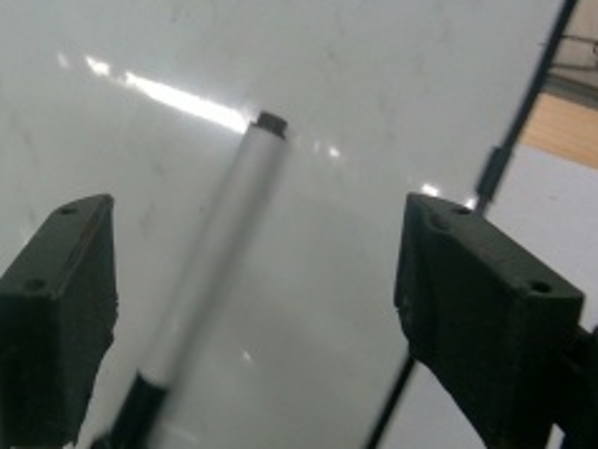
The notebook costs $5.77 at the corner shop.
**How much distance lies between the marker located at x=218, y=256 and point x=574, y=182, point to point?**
Straight line: 26.6 cm.

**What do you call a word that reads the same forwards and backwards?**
A word that reads the same both ways is called a palindrome.

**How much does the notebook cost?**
$5.77

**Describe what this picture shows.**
Two dark gripper fingers are spread apart above a shiny whitish surface with a blurry pale marker on it, and a thin dark strip runs diagonally on the right.

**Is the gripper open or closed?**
It is open.

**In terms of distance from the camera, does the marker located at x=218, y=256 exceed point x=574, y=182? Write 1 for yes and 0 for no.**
0

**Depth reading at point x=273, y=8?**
About 14.9 cm.

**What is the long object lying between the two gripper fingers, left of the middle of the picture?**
It is a marker with a pale body and dark ends.

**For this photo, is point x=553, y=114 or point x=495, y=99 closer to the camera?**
Point x=495, y=99 is in front.

